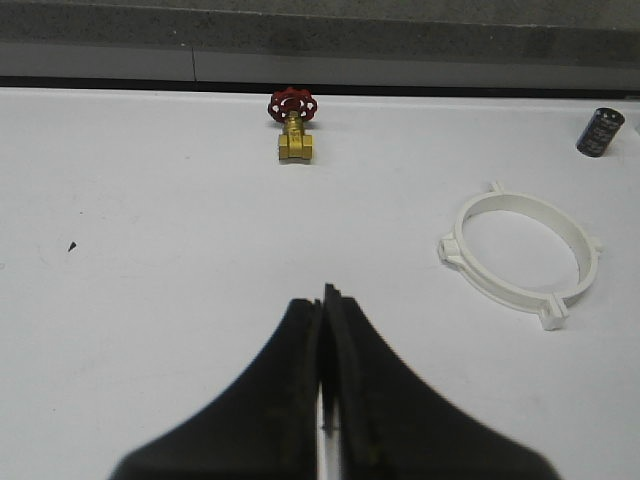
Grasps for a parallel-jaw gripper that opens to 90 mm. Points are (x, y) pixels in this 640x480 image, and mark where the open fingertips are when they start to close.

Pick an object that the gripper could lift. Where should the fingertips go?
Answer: [[264, 119], [323, 113]]

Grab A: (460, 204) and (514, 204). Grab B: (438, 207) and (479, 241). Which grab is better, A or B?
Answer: B

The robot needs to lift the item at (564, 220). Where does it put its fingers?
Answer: [[565, 274], [600, 294]]

